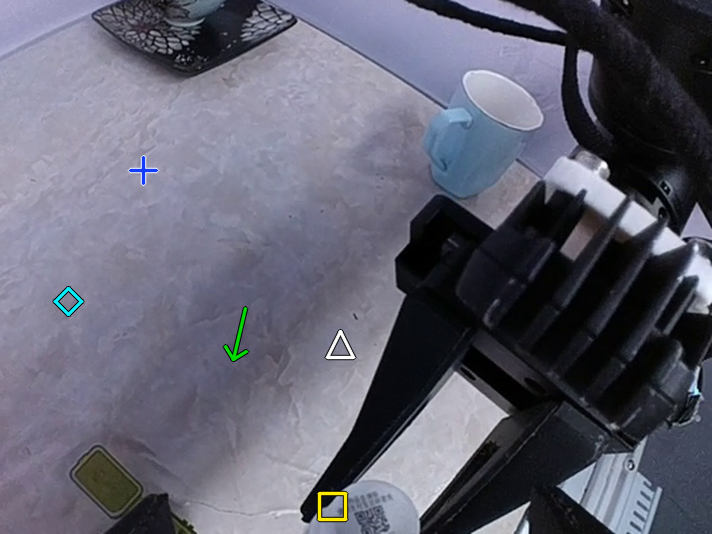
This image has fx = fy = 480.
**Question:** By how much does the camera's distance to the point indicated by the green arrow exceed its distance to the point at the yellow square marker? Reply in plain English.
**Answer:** The point indicated by the green arrow is farther by 8.2 inches.

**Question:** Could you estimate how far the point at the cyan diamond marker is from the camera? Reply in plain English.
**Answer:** It's 12.0 inches away.

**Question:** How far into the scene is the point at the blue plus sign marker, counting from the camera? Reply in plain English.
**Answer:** About 15.2 inches from the camera.

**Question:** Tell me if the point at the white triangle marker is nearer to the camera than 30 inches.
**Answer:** Yes

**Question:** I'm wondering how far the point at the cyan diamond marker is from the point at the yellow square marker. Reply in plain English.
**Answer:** roughly 11.2 inches

